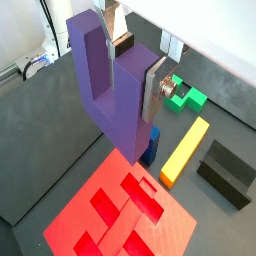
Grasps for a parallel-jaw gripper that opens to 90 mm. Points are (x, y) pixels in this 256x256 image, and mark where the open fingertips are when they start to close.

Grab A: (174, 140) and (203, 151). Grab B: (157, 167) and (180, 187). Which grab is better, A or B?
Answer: A

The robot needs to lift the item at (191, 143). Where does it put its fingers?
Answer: [[176, 145], [193, 161]]

